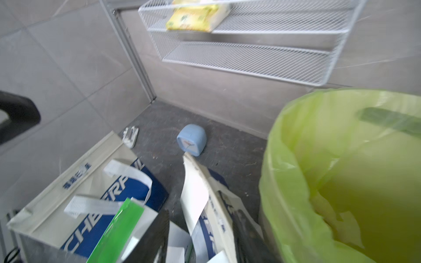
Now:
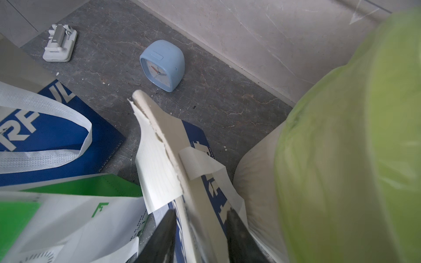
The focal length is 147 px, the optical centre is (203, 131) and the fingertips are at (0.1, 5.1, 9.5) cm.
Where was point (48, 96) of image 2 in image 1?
[133, 167]
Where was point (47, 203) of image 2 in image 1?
[145, 209]
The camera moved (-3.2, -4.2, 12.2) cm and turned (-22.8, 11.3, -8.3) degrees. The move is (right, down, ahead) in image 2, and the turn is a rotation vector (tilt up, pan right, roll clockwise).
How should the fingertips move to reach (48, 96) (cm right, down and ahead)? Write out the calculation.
Same point in image 1: (133, 167)
Lens distortion: small
Corrected for the turn = (133, 167) rotated by (22.8, -11.3, 8.3) degrees = (93, 94)
Shift in x = 93 - 48 = 45 px
Pixels from centre = 93 - 203 = -110 px
Depth = (focal length * move right - pixels from centre * move ahead) / shift = (147 * (-3.2) - (-110) * 12.2) / 45 = (-470.4 - (-1342)) / 45 = 871.6 / 45 = 19.4 cm
Right of the camera ~ -20.4 cm
Down from the camera ~ -4.3 cm
From the fingertips = (right, down, depth) - fingertips = (-20.4, -4.3, 19.4) - (0.1, 5.1, 9.5) = (-20.5, -9.4, 9.9) cm
Is that point where the fingertips would close? no
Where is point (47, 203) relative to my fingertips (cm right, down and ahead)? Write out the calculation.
Same point in image 1: (145, 209)
Lens distortion: small, but non-square pixels can throw off triangulation
Estimated depth ~ 10.3 cm
Right of the camera ~ -10.9 cm
Down from the camera ~ 4.7 cm
From the fingertips = (right, down, depth) - fingertips = (-10.9, 4.7, 10.3) - (0.1, 5.1, 9.5) = (-11.0, -0.4, 0.8) cm
Is that point where the fingertips would close? no
